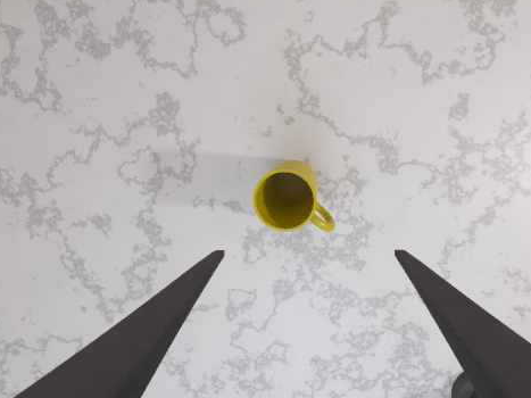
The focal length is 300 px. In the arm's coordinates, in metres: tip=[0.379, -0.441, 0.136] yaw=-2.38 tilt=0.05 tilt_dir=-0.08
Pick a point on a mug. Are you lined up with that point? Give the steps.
Mug: pixel (290, 198)
Going straight down, the gripper lands at: (314, 198)
Gap right in the picture: about -0.036 m
Gap up in the picture: about -0.023 m
Picture right, in the arm's axes = (cos(yaw), sin(yaw)) = (cos(-2.38), sin(-2.38)) = (-0.724, -0.690)
Picture up, in the arm's axes = (-sin(yaw), cos(yaw)) = (0.690, -0.724)
Move = gap right * picture right + gap up * picture up = -0.036 * (-0.724, -0.690) + (-0.023) * (0.690, -0.724) = (0.010, 0.041) m
Target = tip + move = (0.379, -0.441) + (0.010, 0.041) = (0.389, -0.400) m
Distance to move = sqrt(0.010^2 + 0.041^2) = 0.042 m
Lined up (within 0.02 m)? 0.042 >= 0.02, so no
